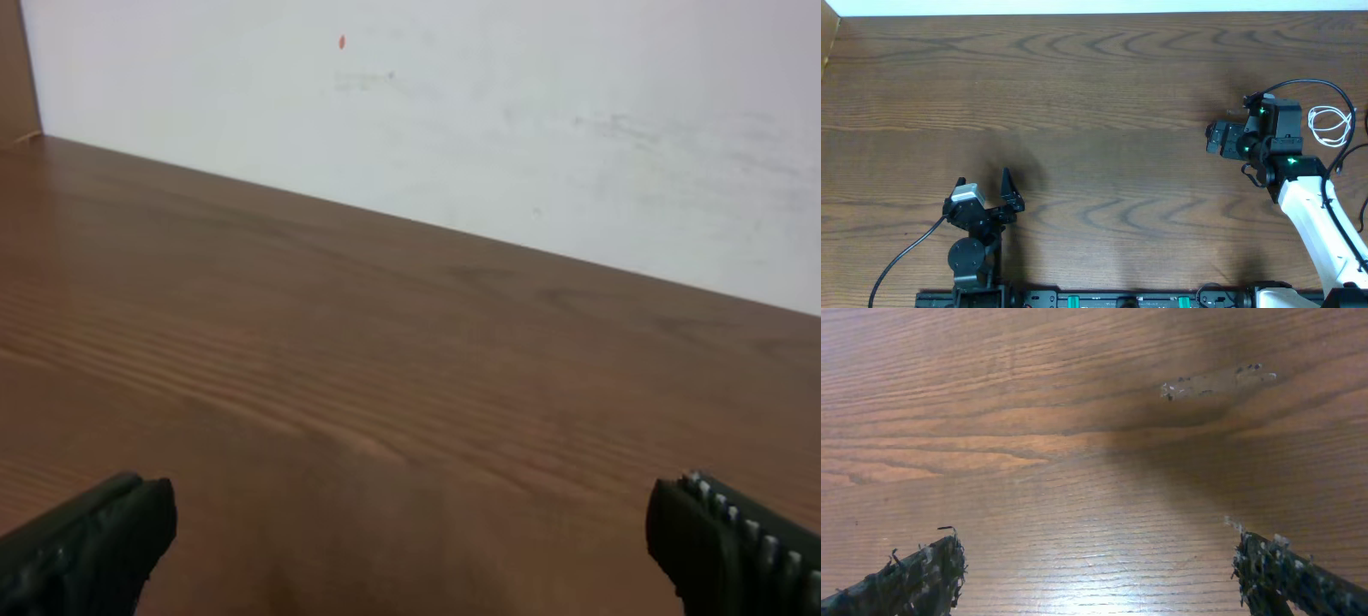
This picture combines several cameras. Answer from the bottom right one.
The left/right gap between the gripper fingers and the pale scuff at (1214, 381) measures 0.09 m right.
The pale scuff at (1214, 381) sits 0.21 m from the camera.
Going by the hand-eye camera, the hand must shift toward the pale scuff at (1214, 381) up.
